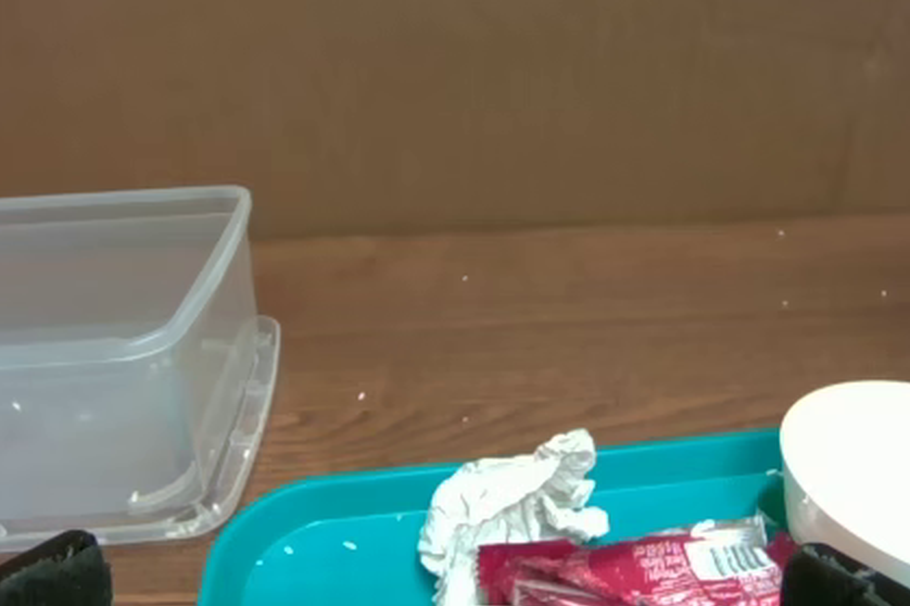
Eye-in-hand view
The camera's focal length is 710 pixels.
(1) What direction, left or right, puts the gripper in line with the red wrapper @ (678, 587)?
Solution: The answer is right.
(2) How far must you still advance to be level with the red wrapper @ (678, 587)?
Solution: Something like 5.1 inches.
